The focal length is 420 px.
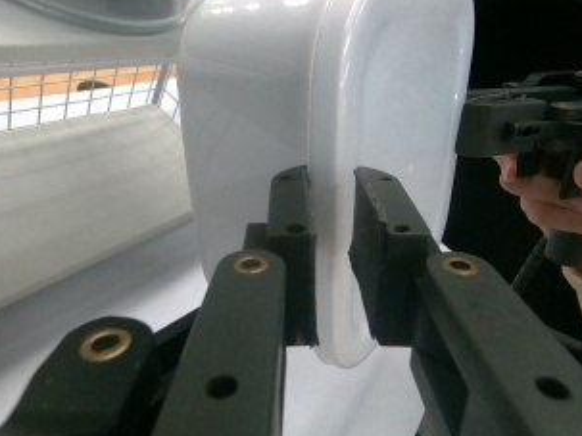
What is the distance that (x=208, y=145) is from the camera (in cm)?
14.8

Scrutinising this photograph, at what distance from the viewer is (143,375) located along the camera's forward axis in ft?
0.184

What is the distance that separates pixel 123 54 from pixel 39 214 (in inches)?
7.49

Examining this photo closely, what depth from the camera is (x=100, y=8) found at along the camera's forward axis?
196 millimetres

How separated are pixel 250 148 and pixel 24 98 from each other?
0.380 meters

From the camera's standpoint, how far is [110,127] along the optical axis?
0.441 meters

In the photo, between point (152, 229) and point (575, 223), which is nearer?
point (575, 223)

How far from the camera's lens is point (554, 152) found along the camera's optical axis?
0.212m

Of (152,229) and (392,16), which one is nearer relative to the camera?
(392,16)

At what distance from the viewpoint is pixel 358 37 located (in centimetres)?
10.5

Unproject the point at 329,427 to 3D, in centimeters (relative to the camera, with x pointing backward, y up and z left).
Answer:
(-34.4, -17.3, -3.2)

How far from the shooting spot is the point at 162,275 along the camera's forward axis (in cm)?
36.9

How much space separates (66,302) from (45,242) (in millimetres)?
50

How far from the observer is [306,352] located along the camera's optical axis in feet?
1.257

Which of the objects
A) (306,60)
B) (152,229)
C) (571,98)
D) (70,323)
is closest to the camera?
(306,60)

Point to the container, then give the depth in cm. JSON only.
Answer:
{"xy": [329, 127], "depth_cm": 10.8}

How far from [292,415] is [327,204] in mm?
274

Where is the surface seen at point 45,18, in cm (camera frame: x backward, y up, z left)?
(-19.0, 9.1, 11.2)
